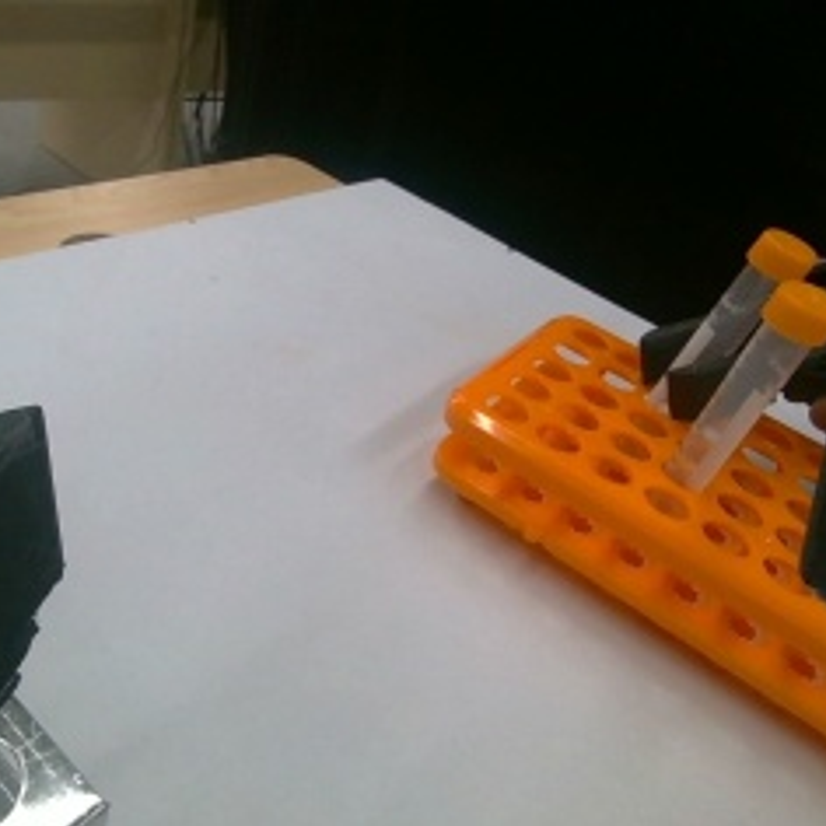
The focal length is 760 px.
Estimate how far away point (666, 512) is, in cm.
28.0
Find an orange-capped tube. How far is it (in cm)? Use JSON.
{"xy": [806, 309], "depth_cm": 22.9}
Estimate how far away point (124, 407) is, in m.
0.319
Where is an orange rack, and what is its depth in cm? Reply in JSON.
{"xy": [558, 446], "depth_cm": 29.8}
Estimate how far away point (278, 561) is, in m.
0.273
